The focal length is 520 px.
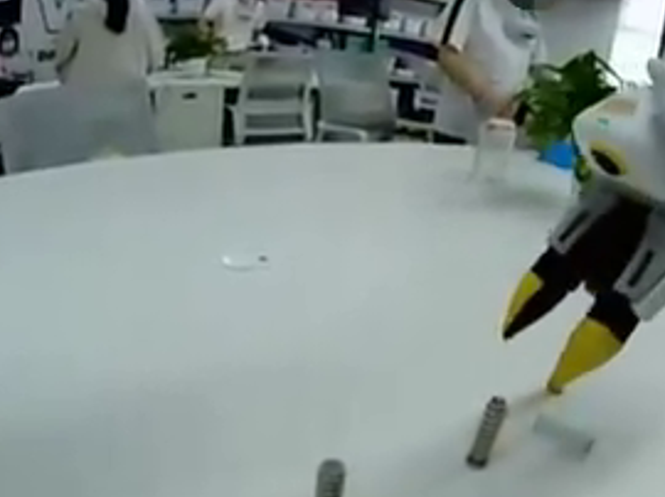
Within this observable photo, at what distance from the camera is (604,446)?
35.9 cm

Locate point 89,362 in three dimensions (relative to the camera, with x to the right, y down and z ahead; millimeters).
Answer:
(-210, 90, 406)

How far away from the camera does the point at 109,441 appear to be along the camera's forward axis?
327 millimetres

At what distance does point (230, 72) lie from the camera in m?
3.453

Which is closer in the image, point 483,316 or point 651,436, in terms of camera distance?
point 651,436

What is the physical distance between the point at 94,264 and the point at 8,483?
1.112ft

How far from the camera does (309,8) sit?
557.7 centimetres

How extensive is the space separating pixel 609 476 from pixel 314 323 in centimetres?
30.2

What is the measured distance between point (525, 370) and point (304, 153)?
0.836 meters

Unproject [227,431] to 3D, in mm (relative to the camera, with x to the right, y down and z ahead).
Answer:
(-77, 128, 350)

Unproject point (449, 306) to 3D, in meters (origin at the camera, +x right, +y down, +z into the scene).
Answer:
(0.128, 0.062, 0.561)

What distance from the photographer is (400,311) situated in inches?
21.13

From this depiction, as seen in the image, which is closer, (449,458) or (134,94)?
(449,458)

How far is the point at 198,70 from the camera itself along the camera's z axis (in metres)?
3.490

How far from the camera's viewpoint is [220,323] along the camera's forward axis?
1.589ft

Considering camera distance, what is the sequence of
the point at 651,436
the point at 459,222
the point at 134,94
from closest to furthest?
the point at 651,436 → the point at 459,222 → the point at 134,94

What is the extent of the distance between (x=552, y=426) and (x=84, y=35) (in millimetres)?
2561

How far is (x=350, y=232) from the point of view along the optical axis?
73.5cm

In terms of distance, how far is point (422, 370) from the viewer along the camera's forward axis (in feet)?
1.453

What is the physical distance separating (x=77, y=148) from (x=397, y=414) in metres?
1.107

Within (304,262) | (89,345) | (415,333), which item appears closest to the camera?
(89,345)

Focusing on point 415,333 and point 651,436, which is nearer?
point 651,436

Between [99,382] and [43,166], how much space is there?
3.014 ft
